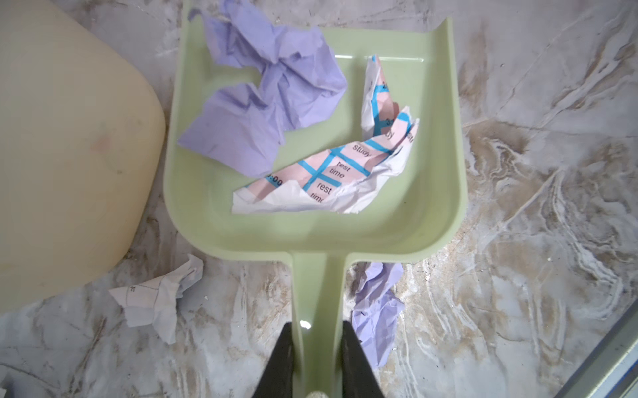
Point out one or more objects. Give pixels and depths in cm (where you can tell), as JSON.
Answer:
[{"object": "printed white scrap", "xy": [331, 179], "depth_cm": 11.1}, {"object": "lilac scrap", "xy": [272, 103], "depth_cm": 10.3}, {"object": "pale green dustpan", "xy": [311, 227]}]

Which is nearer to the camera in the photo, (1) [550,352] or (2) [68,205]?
(2) [68,205]

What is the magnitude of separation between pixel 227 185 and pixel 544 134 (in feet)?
0.763

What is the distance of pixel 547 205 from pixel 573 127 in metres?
0.058

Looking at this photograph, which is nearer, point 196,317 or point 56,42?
point 56,42

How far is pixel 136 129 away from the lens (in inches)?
6.40

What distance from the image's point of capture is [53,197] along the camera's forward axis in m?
0.124

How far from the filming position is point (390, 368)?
0.185 meters

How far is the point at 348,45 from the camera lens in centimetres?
12.3

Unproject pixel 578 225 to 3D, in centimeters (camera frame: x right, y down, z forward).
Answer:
(20.2, 1.0, 17.1)

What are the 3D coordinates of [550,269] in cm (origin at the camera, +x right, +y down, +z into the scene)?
(18.3, 4.3, 17.3)

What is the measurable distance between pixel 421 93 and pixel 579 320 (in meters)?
0.208

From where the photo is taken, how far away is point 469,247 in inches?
7.03

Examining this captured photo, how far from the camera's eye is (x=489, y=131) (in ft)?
0.576

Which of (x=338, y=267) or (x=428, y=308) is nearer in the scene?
(x=338, y=267)

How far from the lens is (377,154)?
0.111 metres

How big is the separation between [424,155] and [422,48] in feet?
0.188

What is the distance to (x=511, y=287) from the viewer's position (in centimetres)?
17.6
